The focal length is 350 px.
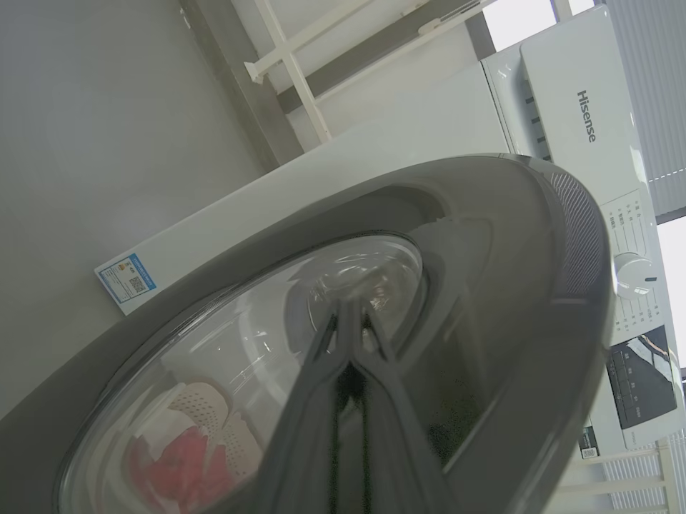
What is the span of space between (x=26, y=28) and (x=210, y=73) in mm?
567

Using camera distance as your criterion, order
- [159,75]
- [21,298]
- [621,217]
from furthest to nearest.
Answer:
[159,75] > [21,298] > [621,217]

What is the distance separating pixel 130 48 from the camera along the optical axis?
0.868 metres

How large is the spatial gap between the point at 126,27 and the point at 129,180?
16.64 inches

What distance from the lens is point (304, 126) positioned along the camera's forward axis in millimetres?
1268

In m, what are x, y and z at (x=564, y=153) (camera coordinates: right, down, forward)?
(0.234, -0.110, 0.361)

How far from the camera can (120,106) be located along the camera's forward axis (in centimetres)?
80.7

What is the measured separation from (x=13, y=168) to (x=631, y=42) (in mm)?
1621

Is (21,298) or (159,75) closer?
(21,298)

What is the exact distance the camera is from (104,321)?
2.125 feet

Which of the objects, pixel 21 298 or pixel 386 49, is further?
pixel 386 49

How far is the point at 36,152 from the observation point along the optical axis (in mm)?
604

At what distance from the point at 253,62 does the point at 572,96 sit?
3.456 ft

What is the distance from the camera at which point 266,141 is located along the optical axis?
1.153 m

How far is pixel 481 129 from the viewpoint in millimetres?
366

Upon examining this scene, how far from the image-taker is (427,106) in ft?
1.186

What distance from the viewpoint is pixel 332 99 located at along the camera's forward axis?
1.195 meters

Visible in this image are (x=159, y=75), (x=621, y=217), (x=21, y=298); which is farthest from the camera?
(x=159, y=75)

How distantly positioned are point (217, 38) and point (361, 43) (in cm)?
43.7

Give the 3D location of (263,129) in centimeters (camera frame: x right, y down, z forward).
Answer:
(-25.7, -41.3, 114.0)

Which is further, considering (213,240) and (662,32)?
(662,32)

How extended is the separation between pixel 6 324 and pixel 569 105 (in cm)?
79.0

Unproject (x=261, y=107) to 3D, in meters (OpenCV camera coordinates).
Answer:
(-0.266, -0.492, 1.158)
